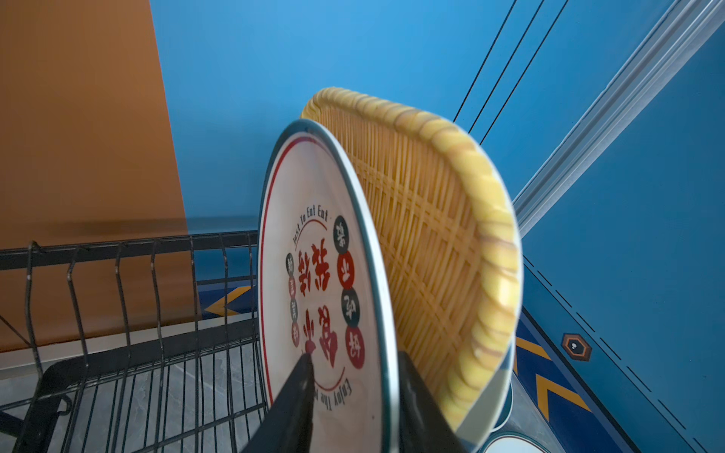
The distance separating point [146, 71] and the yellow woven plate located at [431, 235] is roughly 253 millimeters.
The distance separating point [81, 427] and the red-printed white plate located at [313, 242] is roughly 384 millimeters.
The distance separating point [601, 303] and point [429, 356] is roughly 518 millimeters.
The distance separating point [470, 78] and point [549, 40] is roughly 108 millimeters.
